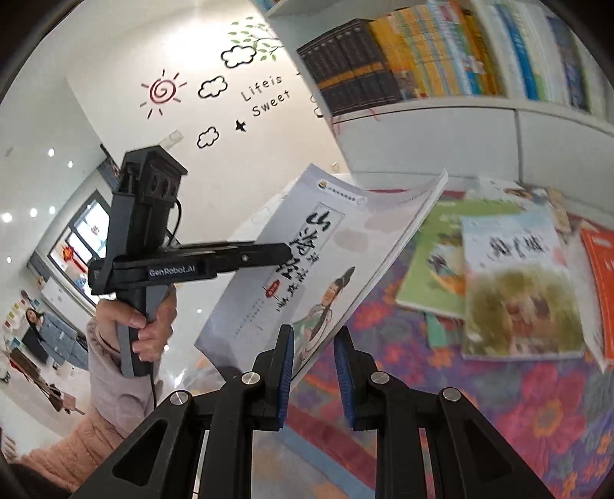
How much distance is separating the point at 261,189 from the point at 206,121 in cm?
67.7

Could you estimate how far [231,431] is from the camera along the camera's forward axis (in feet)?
0.174

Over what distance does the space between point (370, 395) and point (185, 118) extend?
1741 millimetres

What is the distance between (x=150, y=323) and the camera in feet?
0.598

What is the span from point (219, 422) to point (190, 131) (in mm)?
1707

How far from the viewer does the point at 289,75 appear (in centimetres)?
149.4

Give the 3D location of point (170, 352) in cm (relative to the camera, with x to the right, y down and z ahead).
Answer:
(-32.7, 19.1, 46.9)

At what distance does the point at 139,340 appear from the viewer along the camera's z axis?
0.181 meters

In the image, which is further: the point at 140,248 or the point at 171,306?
the point at 171,306

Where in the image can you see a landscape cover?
(518,292)

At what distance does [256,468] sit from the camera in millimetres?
217

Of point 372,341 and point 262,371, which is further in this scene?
point 372,341

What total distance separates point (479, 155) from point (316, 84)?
0.454 meters

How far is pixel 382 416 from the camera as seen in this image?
0.065m

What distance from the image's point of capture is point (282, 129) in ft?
5.410

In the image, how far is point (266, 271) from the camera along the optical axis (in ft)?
0.625

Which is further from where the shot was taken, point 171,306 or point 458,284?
point 458,284

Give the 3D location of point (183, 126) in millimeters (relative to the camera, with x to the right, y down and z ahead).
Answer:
(-829, -958, 1180)
